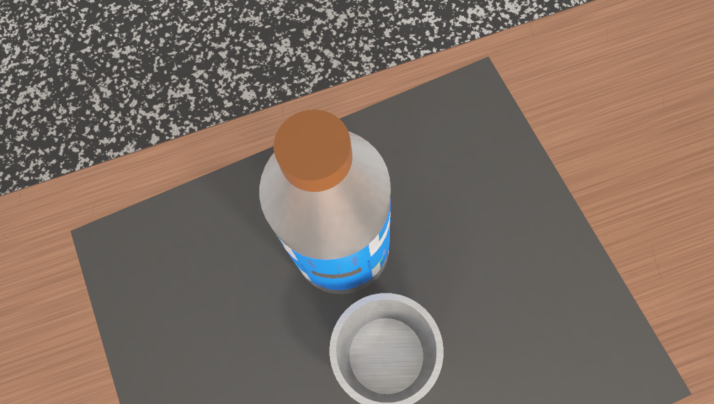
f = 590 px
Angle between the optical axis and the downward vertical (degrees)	19
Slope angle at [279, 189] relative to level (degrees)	61
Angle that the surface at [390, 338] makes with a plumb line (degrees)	90
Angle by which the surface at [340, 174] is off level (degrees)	88
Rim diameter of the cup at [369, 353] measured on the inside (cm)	5
